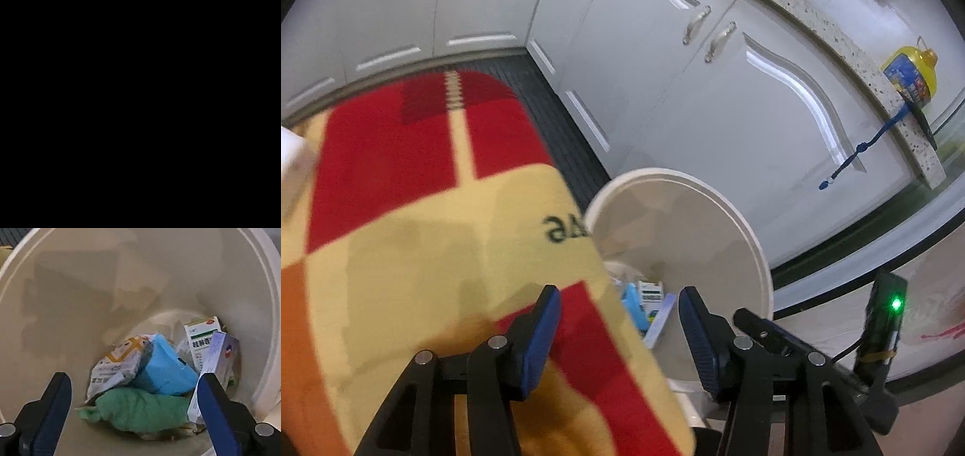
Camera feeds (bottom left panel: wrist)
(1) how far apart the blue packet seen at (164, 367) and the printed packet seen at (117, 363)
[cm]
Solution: Close to 7.1 centimetres.
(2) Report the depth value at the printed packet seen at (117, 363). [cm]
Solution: I'd say 37.5 centimetres.
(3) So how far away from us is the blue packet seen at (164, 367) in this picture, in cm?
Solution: Somewhere near 34.5 centimetres.
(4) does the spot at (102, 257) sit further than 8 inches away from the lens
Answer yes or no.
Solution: yes
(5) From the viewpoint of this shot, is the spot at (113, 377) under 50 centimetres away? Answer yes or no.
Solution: yes
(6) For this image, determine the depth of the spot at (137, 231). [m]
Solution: 0.260 metres from the camera.
